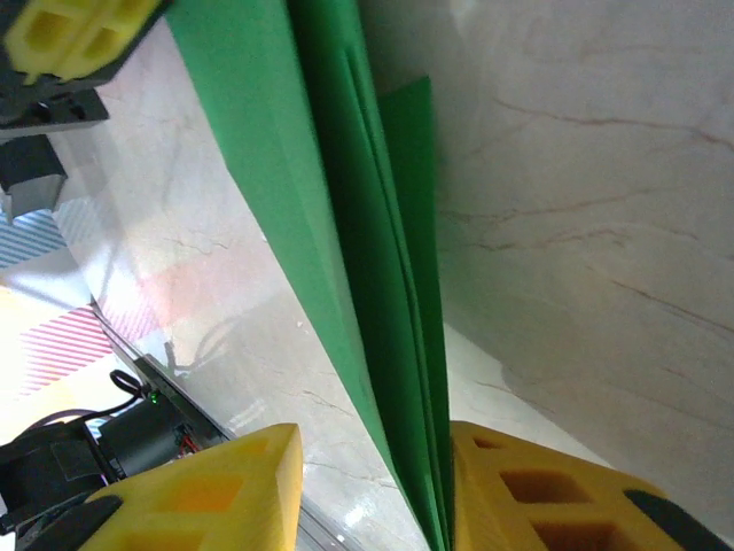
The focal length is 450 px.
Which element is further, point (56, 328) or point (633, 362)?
point (56, 328)

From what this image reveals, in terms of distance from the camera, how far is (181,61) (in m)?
0.140

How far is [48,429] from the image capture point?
14.69 inches

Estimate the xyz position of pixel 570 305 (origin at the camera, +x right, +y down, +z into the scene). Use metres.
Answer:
(0.036, 0.005, 0.078)

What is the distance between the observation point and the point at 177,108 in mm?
158

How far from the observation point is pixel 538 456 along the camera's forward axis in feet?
0.240

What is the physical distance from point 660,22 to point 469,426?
0.068 metres

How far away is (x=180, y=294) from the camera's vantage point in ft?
0.852

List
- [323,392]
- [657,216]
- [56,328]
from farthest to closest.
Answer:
1. [56,328]
2. [323,392]
3. [657,216]

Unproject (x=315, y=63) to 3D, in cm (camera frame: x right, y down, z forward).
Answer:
(-0.9, -4.0, 8.3)

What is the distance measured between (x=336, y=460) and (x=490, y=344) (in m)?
0.122

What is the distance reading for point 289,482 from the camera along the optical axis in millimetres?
82

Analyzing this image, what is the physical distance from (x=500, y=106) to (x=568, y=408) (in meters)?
0.058

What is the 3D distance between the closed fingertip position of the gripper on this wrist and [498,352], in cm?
3.3

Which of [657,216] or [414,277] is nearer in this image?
[657,216]

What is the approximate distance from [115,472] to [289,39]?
408mm

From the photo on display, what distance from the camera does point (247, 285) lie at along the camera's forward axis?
0.180 meters

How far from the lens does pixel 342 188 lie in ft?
0.297

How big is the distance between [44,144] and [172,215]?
0.219 m

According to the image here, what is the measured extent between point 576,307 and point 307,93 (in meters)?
0.063

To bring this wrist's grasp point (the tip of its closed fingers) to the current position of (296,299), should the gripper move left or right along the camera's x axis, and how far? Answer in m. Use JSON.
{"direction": "left", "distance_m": 0.024}

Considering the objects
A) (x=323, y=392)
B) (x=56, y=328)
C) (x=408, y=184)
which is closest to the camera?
(x=408, y=184)

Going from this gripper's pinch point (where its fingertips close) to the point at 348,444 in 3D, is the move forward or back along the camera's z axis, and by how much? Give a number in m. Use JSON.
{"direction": "forward", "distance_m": 0.084}

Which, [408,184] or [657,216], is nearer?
[657,216]

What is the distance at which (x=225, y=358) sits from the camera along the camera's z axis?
0.816 feet

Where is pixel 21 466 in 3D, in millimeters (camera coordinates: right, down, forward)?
(-258, 143, 338)

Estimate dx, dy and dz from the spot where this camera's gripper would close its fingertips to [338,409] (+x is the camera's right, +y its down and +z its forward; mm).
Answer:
(-10, 14, 76)
